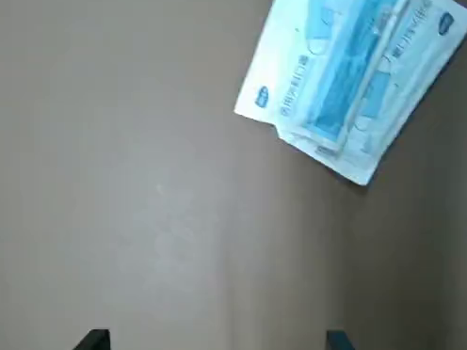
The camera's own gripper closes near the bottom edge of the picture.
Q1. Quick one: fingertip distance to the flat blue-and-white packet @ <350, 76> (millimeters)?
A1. 394

